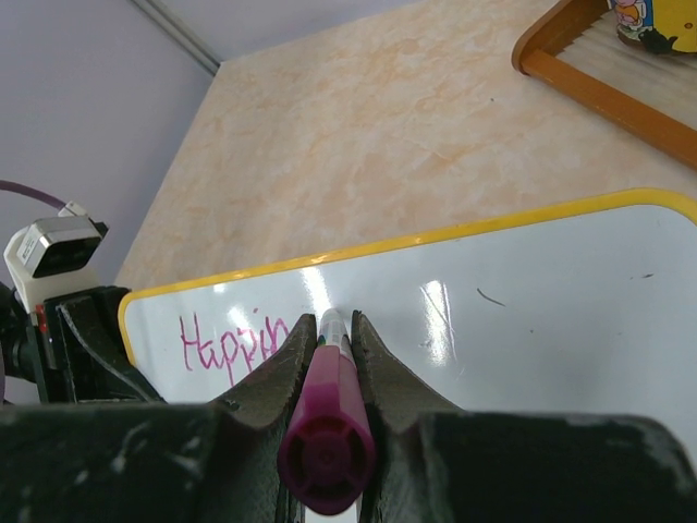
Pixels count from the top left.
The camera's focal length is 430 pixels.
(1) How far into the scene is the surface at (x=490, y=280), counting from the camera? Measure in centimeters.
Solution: 17.8cm
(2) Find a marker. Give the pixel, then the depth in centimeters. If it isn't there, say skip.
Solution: (x=325, y=441), 7.0cm
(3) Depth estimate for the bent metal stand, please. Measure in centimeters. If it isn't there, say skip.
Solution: skip
